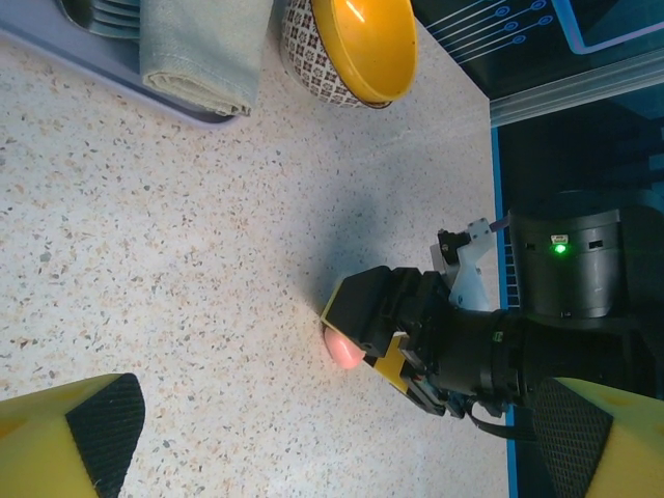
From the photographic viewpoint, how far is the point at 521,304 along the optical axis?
225 mm

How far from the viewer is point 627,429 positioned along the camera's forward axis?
0.210ft

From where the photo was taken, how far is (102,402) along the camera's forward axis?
0.262 feet

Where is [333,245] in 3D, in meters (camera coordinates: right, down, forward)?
(0.001, -0.003, 0.351)

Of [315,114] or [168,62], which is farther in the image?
[315,114]

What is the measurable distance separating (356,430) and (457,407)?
10.2 cm

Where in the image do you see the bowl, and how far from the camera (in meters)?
(363, 47), 0.333 meters

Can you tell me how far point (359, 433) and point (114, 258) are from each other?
25.5cm

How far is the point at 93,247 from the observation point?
20.4cm

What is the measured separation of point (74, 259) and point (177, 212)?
0.063 meters

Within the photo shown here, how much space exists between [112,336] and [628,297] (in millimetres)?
258

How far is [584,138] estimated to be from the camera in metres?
0.675

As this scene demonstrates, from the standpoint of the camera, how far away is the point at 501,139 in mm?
768

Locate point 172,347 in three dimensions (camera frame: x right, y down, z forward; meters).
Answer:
(-0.092, 0.057, 0.231)

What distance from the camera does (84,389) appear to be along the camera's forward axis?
7.9 cm

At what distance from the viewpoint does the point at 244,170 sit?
0.926 ft

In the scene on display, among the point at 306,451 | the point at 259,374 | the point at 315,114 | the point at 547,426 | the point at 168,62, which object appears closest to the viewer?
the point at 547,426

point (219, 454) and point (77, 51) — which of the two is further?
point (219, 454)
